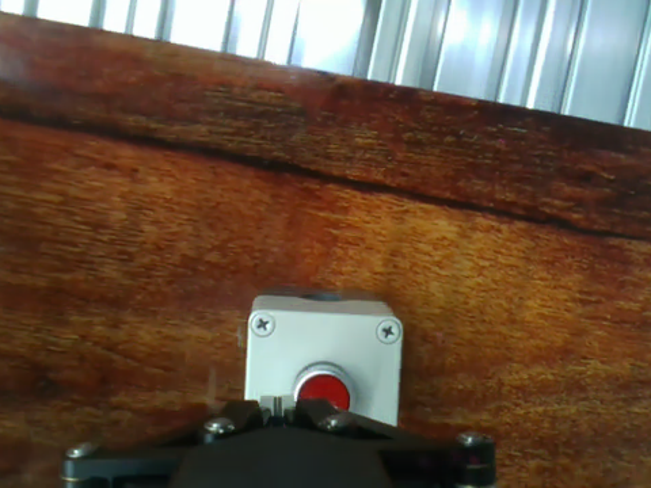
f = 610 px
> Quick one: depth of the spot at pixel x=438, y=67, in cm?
That's 39.0cm.
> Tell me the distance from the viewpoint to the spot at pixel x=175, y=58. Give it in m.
0.377m.
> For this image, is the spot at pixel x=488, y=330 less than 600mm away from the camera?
Yes.
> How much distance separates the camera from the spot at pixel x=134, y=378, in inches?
15.3in or so.
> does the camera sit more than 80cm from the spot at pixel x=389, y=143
No.
